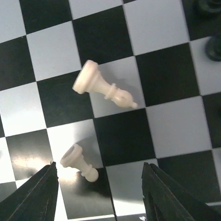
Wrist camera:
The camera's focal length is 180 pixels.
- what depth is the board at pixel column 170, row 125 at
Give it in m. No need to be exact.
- It's about 0.11 m away.
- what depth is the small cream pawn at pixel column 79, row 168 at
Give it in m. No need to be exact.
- It's about 0.11 m away.
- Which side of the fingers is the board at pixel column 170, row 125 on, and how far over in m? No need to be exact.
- Estimate: 0.04 m right.
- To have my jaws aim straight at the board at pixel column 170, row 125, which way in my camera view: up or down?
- The answer is up.
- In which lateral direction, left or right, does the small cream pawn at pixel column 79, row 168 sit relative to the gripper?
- Should be left.
